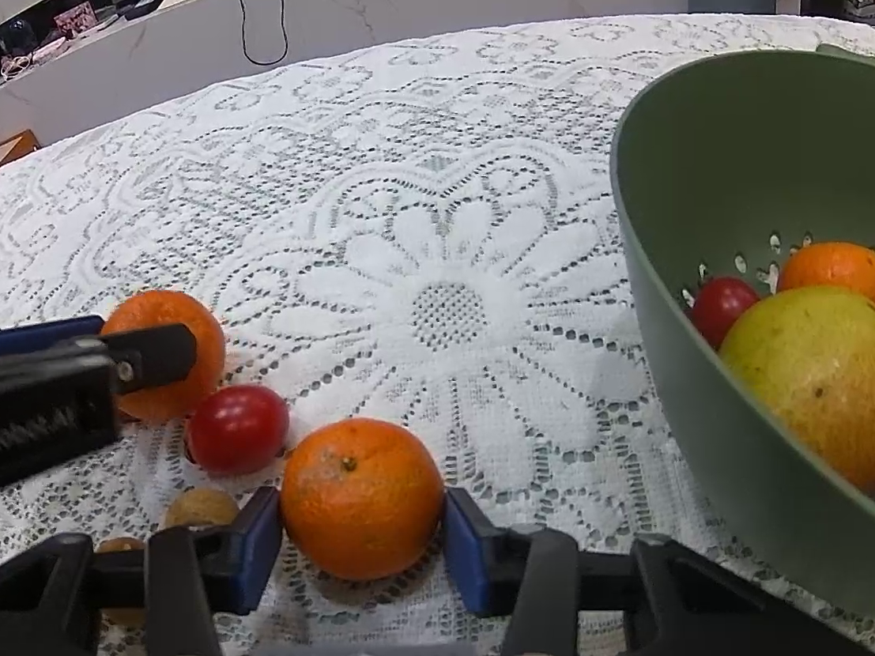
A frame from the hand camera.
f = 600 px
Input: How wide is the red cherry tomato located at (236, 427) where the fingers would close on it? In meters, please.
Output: 0.035 meters
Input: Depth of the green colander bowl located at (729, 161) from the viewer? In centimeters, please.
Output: 17.5 centimeters
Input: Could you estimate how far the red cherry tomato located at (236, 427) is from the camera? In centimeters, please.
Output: 18.6 centimeters
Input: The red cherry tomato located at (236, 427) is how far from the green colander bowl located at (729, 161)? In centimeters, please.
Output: 19.5 centimeters
